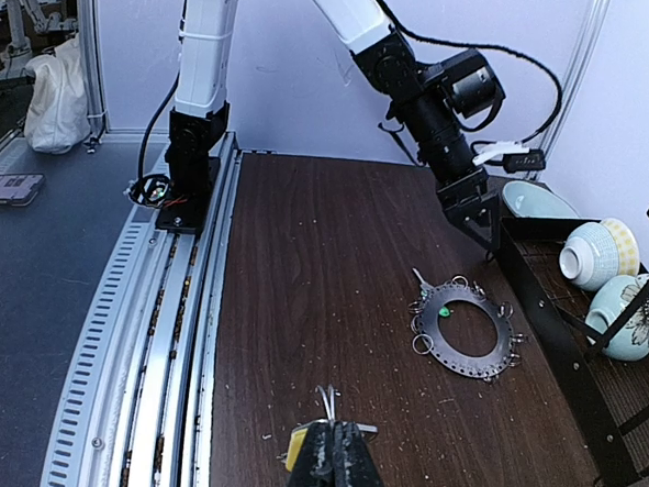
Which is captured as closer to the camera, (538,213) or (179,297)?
(179,297)

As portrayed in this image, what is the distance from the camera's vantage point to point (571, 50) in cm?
63.2

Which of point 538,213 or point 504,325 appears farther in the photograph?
point 538,213

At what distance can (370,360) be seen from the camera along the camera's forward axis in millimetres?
390

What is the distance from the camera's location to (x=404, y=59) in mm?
352

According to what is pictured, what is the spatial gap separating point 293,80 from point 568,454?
72.7 cm

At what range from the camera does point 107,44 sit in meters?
0.557

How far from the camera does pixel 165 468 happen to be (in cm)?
26.8

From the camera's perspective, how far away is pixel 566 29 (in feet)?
1.965

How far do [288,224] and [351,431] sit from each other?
46.7 centimetres

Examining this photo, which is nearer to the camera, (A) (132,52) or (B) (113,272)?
(B) (113,272)

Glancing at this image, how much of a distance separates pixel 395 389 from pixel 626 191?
59.7 centimetres

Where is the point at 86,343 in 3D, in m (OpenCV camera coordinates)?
(-0.259, 0.109, 0.339)

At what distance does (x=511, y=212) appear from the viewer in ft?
2.160

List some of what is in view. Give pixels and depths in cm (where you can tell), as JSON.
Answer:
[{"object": "green-tagged key", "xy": [445, 310], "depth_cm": 45.3}, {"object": "keyring", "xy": [438, 347]}, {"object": "yellow-tagged key", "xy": [298, 447]}]

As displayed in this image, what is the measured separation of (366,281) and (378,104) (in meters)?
0.402

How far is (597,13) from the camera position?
54.9 centimetres

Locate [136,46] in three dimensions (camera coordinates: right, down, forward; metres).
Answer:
(-0.354, -0.368, 0.573)
